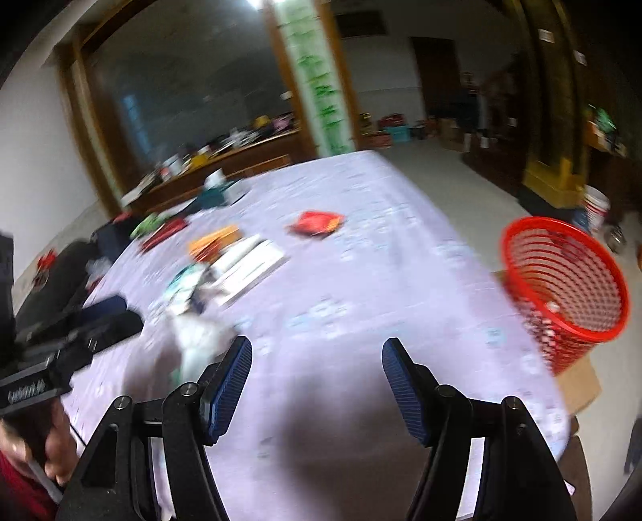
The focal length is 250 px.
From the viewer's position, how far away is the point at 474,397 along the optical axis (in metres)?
0.141

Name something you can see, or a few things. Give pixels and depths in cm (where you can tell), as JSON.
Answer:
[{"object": "round table", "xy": [380, 280], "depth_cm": 27.4}, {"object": "red mesh basket", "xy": [566, 280]}]

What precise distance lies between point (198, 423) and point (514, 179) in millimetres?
2718

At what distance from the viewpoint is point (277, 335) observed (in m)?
0.252

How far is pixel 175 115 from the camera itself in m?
1.034

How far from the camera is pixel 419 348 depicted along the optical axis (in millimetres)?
194

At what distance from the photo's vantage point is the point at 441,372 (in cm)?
16.9

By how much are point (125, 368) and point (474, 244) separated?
5.729ft

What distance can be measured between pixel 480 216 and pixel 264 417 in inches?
78.76

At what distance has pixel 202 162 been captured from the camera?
1.091 meters

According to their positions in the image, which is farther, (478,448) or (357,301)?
(357,301)

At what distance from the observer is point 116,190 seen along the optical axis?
1259mm

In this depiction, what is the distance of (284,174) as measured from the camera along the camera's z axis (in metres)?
0.726

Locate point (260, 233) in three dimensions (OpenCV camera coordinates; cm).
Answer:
(-10.5, -8.1, 44.9)

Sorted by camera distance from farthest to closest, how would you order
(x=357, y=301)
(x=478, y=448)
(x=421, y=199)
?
(x=421, y=199) → (x=357, y=301) → (x=478, y=448)

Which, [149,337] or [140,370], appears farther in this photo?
[149,337]

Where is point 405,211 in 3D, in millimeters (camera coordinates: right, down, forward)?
(143, -105, 372)

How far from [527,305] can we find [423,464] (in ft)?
0.574
